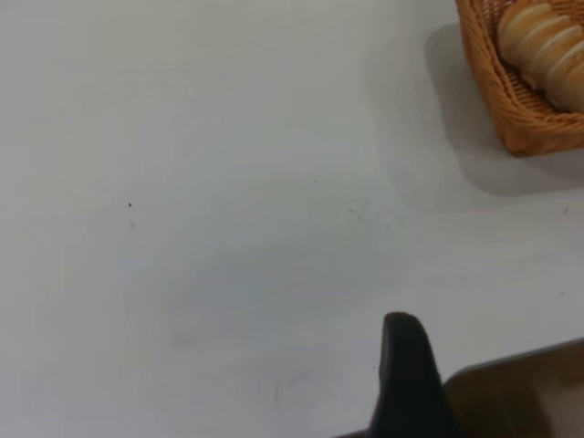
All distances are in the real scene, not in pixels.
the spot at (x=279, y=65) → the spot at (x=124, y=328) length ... 11.2in.
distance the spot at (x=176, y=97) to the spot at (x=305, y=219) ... 7.1in.
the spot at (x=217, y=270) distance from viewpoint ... 16.8in.
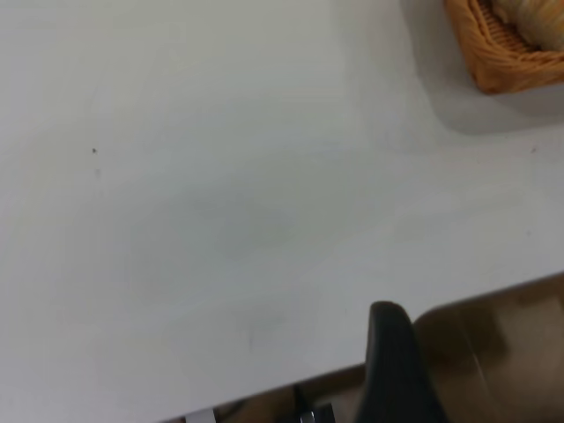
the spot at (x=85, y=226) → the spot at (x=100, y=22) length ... 7.8in.
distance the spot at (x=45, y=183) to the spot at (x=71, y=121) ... 2.3in.
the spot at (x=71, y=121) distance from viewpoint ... 17.7in.
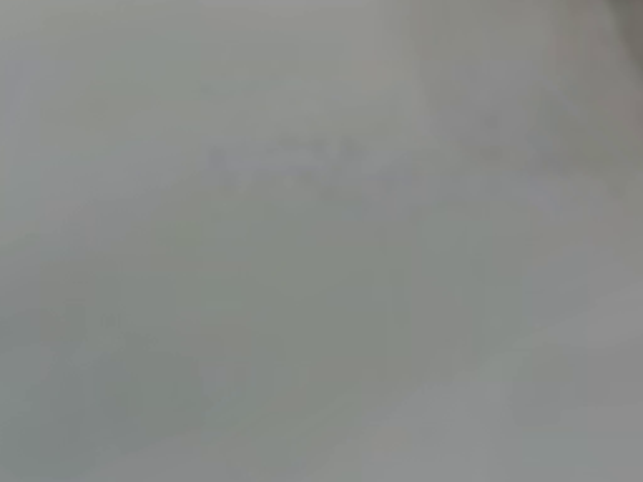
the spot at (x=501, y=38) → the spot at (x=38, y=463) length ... 7.2in.
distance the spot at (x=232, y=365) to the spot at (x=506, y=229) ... 3.4in.
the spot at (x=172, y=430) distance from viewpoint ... 15.7in.
